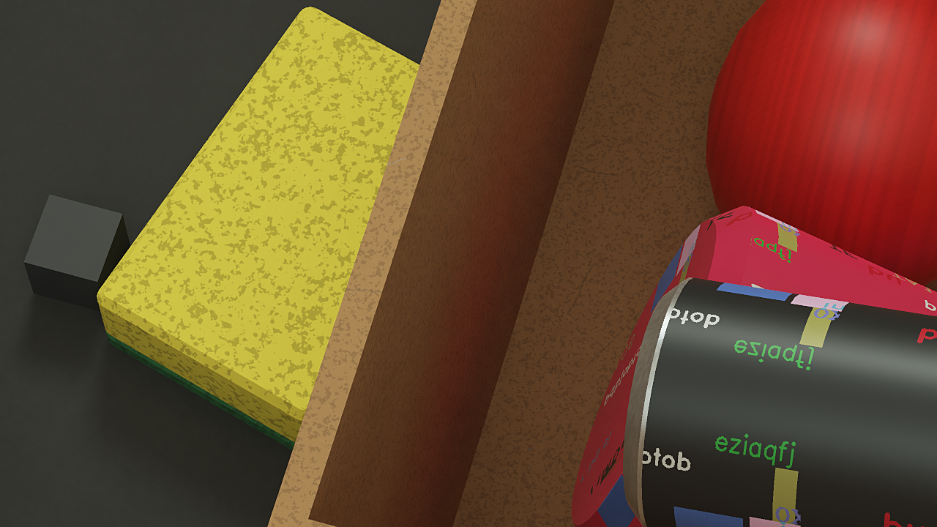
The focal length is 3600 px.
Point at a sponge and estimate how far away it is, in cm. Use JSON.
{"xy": [265, 228], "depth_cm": 89.6}
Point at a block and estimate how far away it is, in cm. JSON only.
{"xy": [75, 251], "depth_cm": 90.3}
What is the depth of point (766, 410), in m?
0.710
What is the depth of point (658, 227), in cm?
92.2
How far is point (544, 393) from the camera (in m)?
0.904
